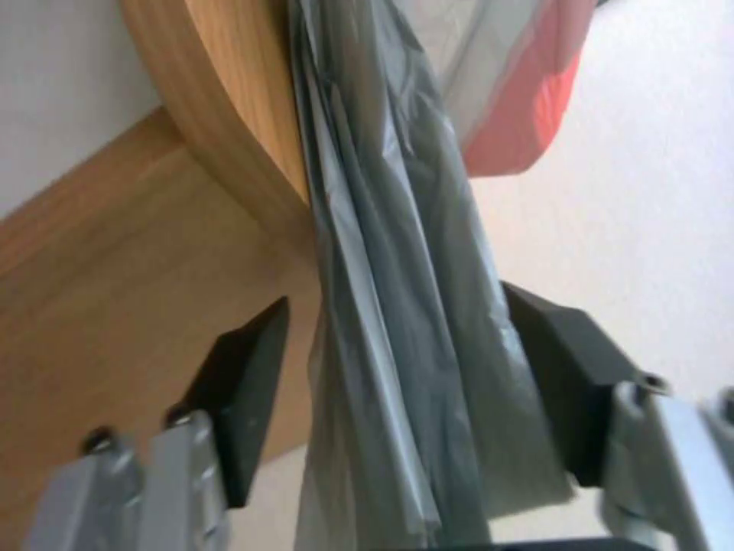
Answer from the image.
Operator: Can you tell if pixel (693, 67) is closer to the camera than the table seen at (137, 252)? True or false?
Robot: False.
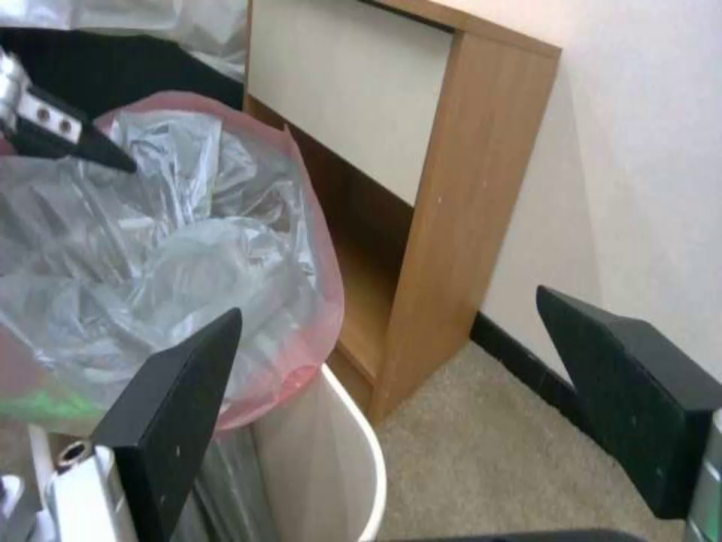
Operator: Can you tell if pixel (150, 168) is closer to the camera than the table seen at (450, 188)? True or false?
Robot: True.
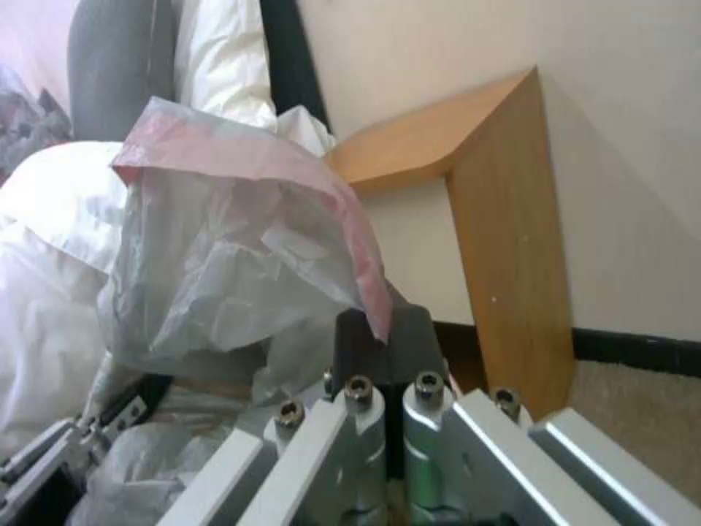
Operator: Can you tell if pixel (87, 333) is closer to the camera than pixel (84, 36)? True or false?
Robot: True.
